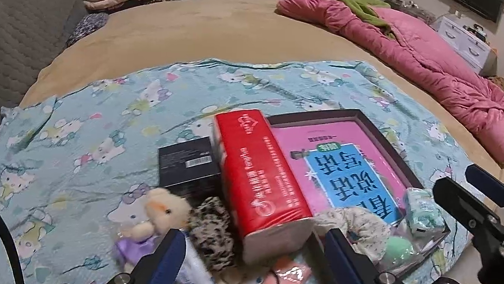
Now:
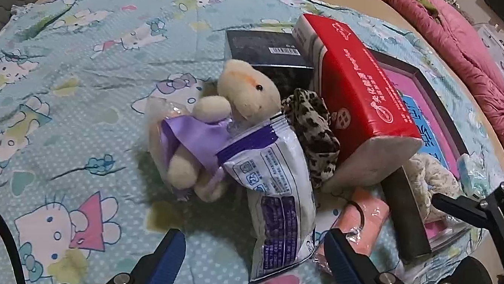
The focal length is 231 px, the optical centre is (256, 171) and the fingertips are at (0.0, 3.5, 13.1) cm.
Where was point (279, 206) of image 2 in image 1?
out of view
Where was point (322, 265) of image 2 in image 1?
out of view
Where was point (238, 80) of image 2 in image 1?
[153, 208]
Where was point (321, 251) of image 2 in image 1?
out of view
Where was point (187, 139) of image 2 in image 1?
[129, 254]
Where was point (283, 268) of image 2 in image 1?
out of view
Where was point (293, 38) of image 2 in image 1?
[210, 142]
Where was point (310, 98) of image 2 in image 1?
[209, 207]
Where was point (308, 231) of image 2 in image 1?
out of view
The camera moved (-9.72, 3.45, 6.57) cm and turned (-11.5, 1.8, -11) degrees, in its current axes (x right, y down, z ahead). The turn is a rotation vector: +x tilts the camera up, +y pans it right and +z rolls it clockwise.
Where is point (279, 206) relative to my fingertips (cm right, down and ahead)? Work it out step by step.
Same point in image 1: out of view, so can't triangulate
Depth ~ 13.4 cm
Right of the camera = (x - centre x) * depth / focal length = (279 - 256) * 13.4 / 231 = 1.3 cm
Down from the camera = (y - centre y) * depth / focal length = (206 - 171) * 13.4 / 231 = 2.0 cm
From the fingertips = (right, down, depth) - fingertips = (1.3, 2.0, 13.4) - (0.0, 3.5, 13.1) = (1.3, -1.5, 0.3) cm
Between the fingers? maybe
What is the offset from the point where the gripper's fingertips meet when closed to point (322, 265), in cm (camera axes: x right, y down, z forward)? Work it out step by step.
Same point in image 1: out of view, so can't triangulate
Depth ~ 17.1 cm
Right of the camera ~ 5.4 cm
Down from the camera ~ 7.6 cm
From the fingertips = (right, down, depth) - fingertips = (5.4, 7.6, 17.1) - (0.0, 3.5, 13.1) = (5.4, 4.1, 4.0) cm
Between the fingers? no
